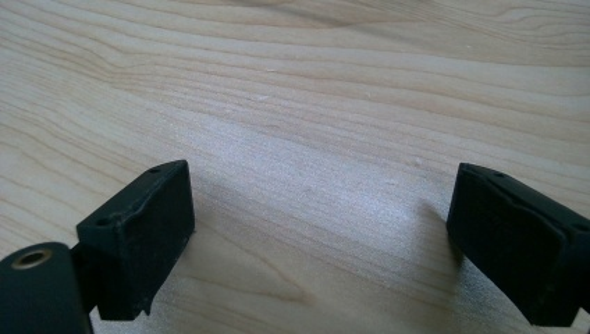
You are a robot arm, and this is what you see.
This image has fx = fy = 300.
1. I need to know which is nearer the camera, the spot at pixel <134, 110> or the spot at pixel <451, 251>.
spot at pixel <451, 251>
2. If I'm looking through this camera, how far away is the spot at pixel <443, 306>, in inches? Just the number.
3.5
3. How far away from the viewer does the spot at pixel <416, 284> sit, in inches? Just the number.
3.6
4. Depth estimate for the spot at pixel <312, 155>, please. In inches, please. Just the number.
4.4
